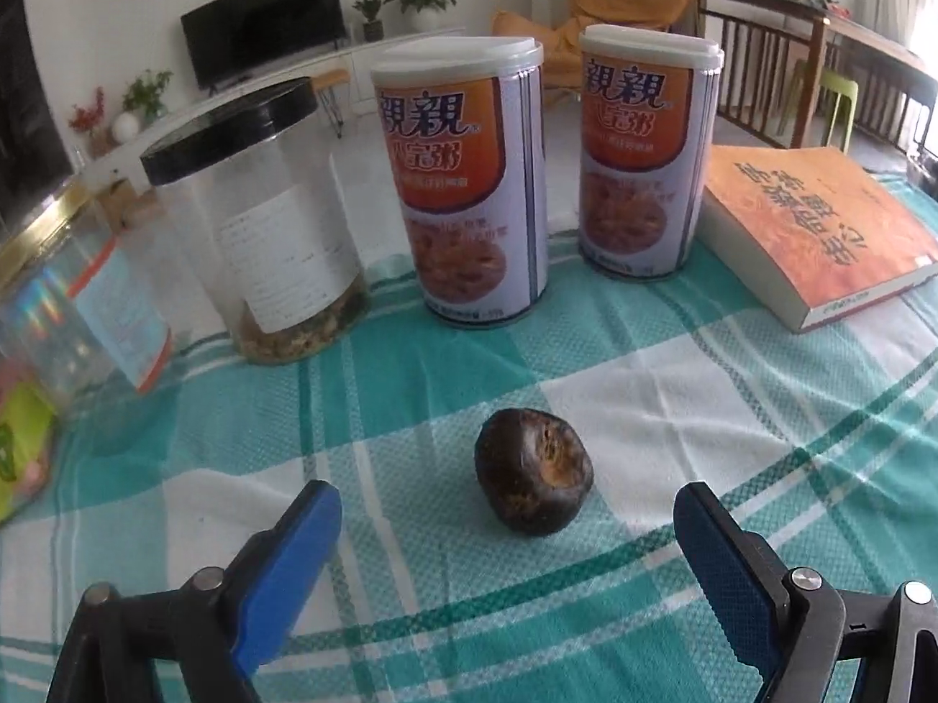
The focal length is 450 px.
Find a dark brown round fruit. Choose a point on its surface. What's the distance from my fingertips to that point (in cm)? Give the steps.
Where the fingertips would meet: at (505, 478), depth: about 13.1 cm
Dark brown round fruit: at (534, 466), depth: about 12.5 cm
Ahead = object depth - fingertip depth = 12.5 - 13.1 = -0.6 cm
Right of the fingertips: about 0.8 cm
Down from the fingertips: about -0.5 cm
Straight-line distance = sqrt(ahead^2 + right^2 + down^2) = sqrt((-0.6)^2 + 0.8^2 + (-0.5)^2) = 1.1 cm
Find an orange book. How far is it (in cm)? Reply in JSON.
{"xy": [813, 236], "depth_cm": 19.9}
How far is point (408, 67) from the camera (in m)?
0.123
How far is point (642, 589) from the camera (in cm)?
12.3
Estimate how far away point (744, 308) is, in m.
0.198
